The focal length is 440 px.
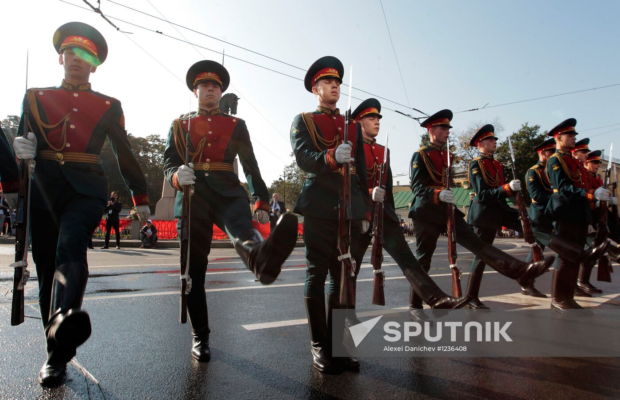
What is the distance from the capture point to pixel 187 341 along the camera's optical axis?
3650mm

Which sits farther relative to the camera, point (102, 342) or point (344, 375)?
point (102, 342)

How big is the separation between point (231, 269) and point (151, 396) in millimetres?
6590

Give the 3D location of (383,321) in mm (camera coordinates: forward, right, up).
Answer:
(4508, 756, -1251)

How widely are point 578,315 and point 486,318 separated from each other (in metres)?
1.17

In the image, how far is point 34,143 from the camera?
2.71 meters

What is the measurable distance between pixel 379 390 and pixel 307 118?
2005mm

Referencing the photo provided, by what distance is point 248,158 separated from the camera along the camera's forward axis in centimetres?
355

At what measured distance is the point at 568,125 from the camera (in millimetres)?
5570

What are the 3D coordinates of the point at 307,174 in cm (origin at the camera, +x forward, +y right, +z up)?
(363, -2, 21)

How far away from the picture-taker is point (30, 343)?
339 cm

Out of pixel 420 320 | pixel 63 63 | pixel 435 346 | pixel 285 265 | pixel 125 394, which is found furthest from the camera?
pixel 285 265

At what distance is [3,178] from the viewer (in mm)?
2766

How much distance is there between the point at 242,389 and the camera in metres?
2.66

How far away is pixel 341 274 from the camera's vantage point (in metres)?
3.17

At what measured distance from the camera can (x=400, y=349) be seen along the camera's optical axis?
3600 mm

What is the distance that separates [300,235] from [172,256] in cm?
1104

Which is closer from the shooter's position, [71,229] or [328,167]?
[71,229]

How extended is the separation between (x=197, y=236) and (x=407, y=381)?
1793 millimetres

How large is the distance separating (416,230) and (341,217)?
1.91 m

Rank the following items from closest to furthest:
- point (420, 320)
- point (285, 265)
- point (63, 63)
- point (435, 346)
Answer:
point (63, 63) < point (435, 346) < point (420, 320) < point (285, 265)

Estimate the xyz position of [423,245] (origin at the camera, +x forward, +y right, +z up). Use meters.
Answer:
(4.66, 1.20, -0.48)
